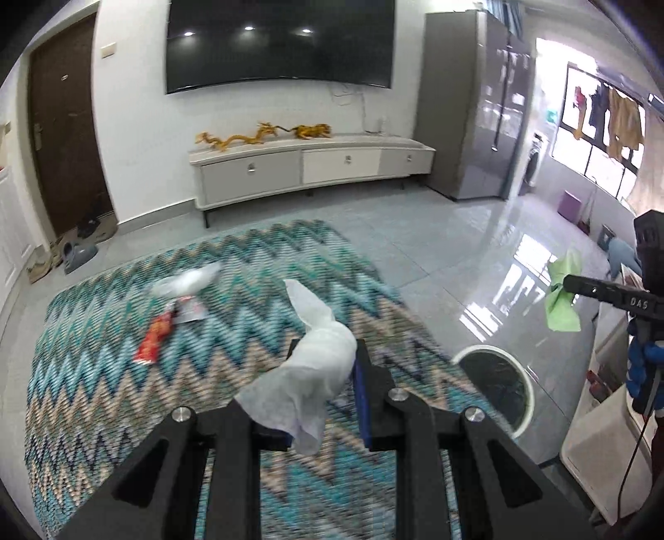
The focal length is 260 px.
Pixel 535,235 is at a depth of 1676 millimetres.
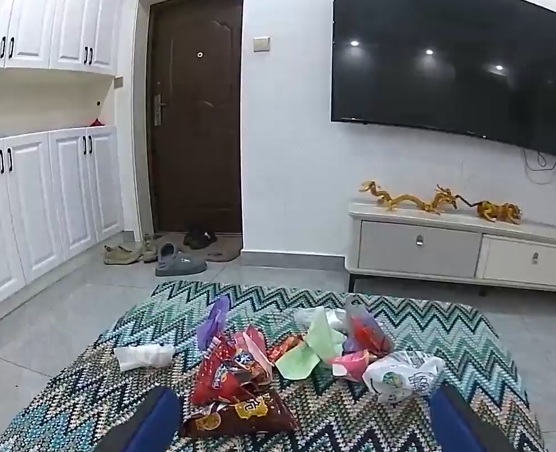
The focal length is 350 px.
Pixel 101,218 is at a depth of 2337 millimetres.
